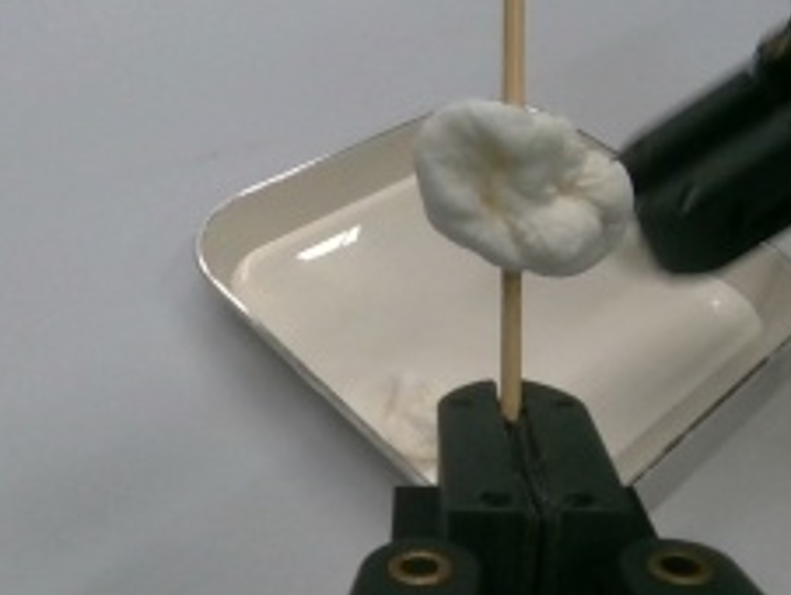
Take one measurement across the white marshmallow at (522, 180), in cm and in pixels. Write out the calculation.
True span: about 1.9 cm
Edges: (501, 267), (540, 114)
Span in the image = sqrt((540 - 501)^2 + (267 - 114)^2) = 158 px
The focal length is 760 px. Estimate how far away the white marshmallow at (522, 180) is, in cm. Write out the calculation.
Distance = focal length * true span / span in the image = 760 * 1.9 / 158 = 9.1 cm
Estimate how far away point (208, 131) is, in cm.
29.6
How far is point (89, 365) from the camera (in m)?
0.216
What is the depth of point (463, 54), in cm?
35.4
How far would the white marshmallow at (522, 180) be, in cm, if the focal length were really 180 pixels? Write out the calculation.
Distance = focal length * true span / span in the image = 180 * 1.9 / 158 = 2.2 cm
